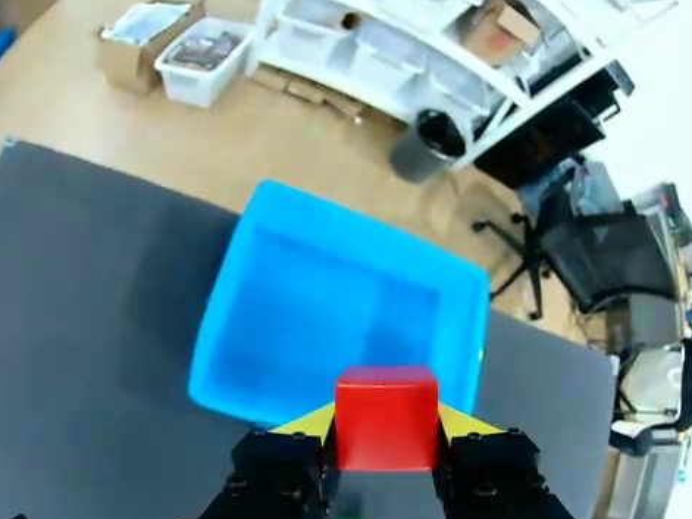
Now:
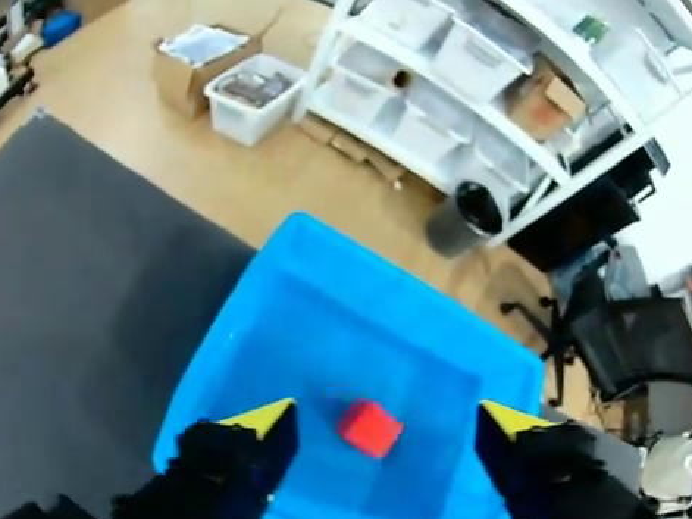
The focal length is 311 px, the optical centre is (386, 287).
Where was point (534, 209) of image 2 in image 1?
[496, 131]
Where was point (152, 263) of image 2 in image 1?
[151, 247]
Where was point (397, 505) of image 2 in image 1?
hidden
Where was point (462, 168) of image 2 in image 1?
[419, 97]
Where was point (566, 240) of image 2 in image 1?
[531, 157]
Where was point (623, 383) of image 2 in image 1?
[599, 295]
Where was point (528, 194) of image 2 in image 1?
[489, 117]
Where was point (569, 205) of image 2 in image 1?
[531, 124]
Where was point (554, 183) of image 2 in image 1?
[514, 105]
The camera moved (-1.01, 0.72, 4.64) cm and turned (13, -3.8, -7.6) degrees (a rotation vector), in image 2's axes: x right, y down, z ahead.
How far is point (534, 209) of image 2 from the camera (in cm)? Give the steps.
Same point in image 1: (496, 131)
Lens distortion: too large to triangulate
Depth ≈ 122.2 cm
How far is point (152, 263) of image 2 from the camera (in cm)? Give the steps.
Same point in image 1: (151, 247)
Lens distortion: too large to triangulate
Depth ≈ 18.8 cm
